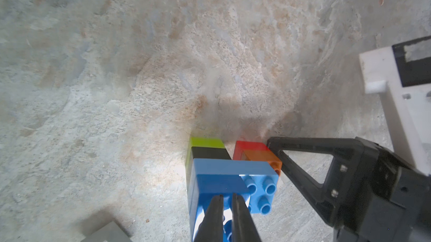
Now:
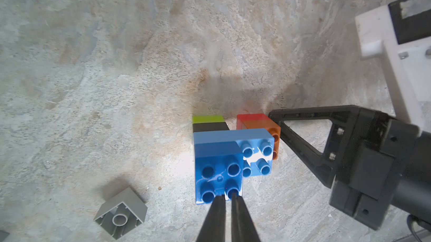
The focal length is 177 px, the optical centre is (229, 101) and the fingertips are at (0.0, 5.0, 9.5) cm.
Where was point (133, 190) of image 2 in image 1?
[117, 224]
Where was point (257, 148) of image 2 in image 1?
[261, 185]
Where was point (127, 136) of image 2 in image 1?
[114, 165]
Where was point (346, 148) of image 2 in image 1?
[349, 187]
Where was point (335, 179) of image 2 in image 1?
[339, 222]
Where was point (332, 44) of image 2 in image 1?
[330, 74]
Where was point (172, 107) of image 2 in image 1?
[165, 134]
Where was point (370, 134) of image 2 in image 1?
[374, 174]
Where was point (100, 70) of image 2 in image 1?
[87, 94]
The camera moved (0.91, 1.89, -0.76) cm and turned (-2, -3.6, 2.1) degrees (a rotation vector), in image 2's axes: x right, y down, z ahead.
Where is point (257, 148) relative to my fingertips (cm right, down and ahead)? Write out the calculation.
In image 1: (261, 185)
Lens distortion: small, but non-square pixels can throw off triangulation
Depth by eye ≈ 13.4 cm
Right of the camera ≈ 2.2 cm
Down from the camera ≈ 3.3 cm
From the fingertips = (right, down, depth) − fingertips = (2.2, 3.3, 13.4) − (0.0, 5.0, 9.5) = (2.2, -1.7, 3.9) cm
Between the fingers? no
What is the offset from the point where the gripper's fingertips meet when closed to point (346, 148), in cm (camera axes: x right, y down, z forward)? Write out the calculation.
In image 1: (349, 187)
Lens distortion: small
Without the rotation = (349, 187) rotated by (2, 3.6, -2.1) degrees = (367, 179)
Shift in y = 179 − 148 = 31 px
Pixels from centre = 179 − 101 = 78 px
Depth = (focal length × move down − pixels from centre × move ahead) / shift = (177 × 1.89 − 78 × (-0.76)) / 31 = (334.53 − (-59.28)) / 31 = 393.81 / 31 = 12.7 cm
Right of the camera ≈ 8.4 cm
Down from the camera ≈ 3.1 cm
From the fingertips = (right, down, depth) − fingertips = (8.4, 3.1, 12.7) − (0.0, 5.0, 9.5) = (8.4, -1.9, 3.2) cm
Between the fingers? no
